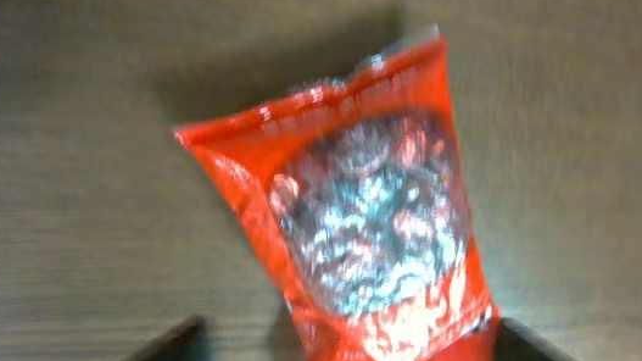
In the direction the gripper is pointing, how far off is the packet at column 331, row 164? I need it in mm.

52

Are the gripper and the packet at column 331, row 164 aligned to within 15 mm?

No.

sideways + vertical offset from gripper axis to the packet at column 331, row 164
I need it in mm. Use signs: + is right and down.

[-6, -25]

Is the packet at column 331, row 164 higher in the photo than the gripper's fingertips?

Yes.

